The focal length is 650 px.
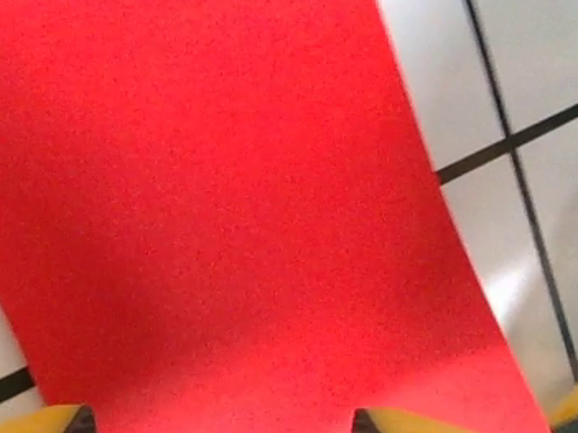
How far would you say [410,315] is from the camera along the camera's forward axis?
0.161 metres

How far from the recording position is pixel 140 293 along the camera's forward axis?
0.399 ft

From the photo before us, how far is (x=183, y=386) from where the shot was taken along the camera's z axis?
0.413 ft

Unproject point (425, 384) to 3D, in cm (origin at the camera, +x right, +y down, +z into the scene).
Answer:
(3.3, 4.0, 16.3)

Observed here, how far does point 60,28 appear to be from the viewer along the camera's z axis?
4.52 inches

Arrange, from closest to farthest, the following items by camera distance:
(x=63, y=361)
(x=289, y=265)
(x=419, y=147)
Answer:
(x=63, y=361) → (x=289, y=265) → (x=419, y=147)

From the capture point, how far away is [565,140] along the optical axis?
19.9 cm

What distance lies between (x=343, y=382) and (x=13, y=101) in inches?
3.61

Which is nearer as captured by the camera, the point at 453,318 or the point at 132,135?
the point at 132,135

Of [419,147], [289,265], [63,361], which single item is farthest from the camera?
[419,147]

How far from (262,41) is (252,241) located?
0.043 m

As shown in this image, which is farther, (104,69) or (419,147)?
(419,147)

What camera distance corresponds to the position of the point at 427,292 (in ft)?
0.539

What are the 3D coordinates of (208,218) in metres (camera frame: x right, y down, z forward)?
(-0.016, 0.000, 0.131)

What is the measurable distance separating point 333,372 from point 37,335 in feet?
0.218

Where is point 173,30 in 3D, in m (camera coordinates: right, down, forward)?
(-0.023, -0.037, 0.128)

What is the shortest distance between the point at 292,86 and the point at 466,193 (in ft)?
0.192

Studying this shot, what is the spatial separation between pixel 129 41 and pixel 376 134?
0.208 ft

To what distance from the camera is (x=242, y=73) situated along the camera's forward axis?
0.448 feet

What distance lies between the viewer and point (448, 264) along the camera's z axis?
0.169 metres

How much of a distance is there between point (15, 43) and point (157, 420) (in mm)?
74

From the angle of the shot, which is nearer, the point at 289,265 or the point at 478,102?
the point at 289,265

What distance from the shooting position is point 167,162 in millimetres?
126
